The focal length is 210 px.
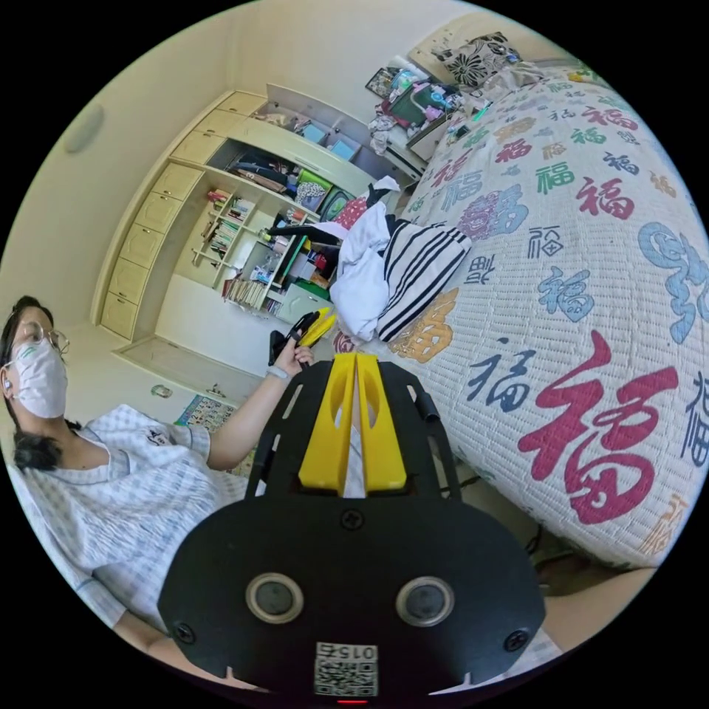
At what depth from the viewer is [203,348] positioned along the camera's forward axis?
7.927ft

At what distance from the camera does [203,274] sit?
7.024 feet

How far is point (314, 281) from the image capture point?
242.8cm

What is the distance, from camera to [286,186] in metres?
1.785

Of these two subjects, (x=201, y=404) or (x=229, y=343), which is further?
(x=229, y=343)

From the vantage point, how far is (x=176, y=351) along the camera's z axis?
2.153 metres

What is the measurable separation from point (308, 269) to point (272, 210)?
91.5 centimetres

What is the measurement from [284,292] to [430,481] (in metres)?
2.453

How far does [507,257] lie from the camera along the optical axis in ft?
0.904

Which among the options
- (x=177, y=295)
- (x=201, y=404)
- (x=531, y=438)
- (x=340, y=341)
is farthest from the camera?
(x=177, y=295)

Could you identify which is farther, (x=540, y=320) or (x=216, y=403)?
(x=216, y=403)

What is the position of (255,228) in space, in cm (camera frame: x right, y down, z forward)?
(-126.2, -166.3, 216.1)

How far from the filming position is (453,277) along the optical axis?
38.4 cm

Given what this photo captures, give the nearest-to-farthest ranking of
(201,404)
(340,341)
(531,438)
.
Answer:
(531,438), (340,341), (201,404)

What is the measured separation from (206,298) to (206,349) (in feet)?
2.296

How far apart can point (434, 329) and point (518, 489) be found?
301 mm

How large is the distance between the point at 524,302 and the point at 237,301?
2.400 metres

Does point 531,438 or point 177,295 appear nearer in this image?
point 531,438

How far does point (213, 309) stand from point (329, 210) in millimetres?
1954

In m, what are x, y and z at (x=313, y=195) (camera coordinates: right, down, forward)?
(-0.469, -1.837, 1.879)

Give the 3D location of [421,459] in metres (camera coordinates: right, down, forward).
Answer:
(0.022, 0.033, 0.064)

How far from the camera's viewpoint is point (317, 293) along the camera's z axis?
7.588 ft

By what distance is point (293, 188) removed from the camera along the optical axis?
1.832 meters
